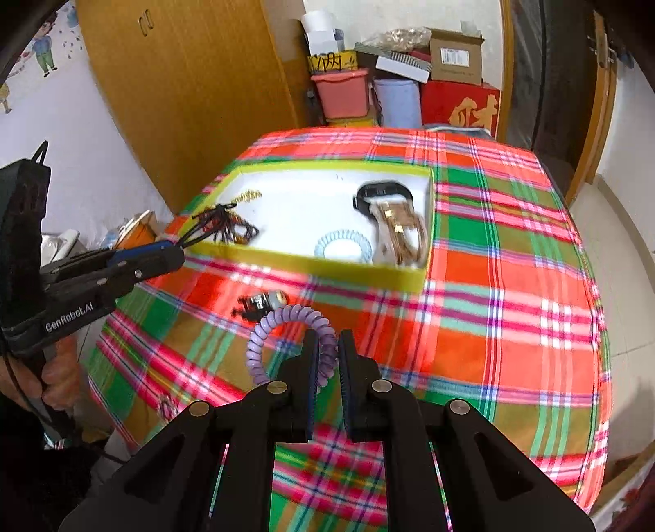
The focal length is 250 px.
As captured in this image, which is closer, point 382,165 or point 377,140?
point 382,165

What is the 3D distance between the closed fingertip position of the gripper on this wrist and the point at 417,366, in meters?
0.084

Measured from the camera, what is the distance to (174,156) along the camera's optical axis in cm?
84.9

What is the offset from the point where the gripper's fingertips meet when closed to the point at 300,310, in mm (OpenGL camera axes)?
(-15, 16, -11)

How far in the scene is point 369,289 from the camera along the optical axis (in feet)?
0.703

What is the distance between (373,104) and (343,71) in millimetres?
195

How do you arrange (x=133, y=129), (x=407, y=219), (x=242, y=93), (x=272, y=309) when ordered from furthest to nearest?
(x=133, y=129) → (x=242, y=93) → (x=272, y=309) → (x=407, y=219)

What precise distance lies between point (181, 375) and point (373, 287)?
19.7 cm

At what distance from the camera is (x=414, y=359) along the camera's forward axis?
0.565ft

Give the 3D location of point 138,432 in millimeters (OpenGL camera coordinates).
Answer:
(-187, -157, -160)

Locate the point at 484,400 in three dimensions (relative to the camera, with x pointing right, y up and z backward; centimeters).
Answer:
(11.6, -9.2, -14.0)

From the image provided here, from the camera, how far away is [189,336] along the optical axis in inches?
8.69

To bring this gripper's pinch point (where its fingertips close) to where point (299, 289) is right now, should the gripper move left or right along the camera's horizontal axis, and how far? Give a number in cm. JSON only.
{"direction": "left", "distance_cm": 2.5}

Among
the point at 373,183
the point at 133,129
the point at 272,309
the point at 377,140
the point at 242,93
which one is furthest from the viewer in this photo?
the point at 133,129

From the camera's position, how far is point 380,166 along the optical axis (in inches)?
10.91

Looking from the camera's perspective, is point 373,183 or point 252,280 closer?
point 252,280

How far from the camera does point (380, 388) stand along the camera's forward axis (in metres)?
0.072

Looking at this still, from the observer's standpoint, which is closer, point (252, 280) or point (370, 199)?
point (252, 280)

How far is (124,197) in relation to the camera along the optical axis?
859 mm

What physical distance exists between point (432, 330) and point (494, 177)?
25.7 centimetres

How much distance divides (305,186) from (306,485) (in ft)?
1.082

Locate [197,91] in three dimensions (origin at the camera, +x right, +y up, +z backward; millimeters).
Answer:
(-443, 632, -608)

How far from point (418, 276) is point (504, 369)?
104 mm

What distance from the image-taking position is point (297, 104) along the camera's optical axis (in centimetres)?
70.4

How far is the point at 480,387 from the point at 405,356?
6.6 cm

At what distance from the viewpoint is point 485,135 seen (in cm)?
73.9

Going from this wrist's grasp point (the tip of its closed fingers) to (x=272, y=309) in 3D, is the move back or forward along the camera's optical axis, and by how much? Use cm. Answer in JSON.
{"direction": "forward", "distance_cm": 7.8}
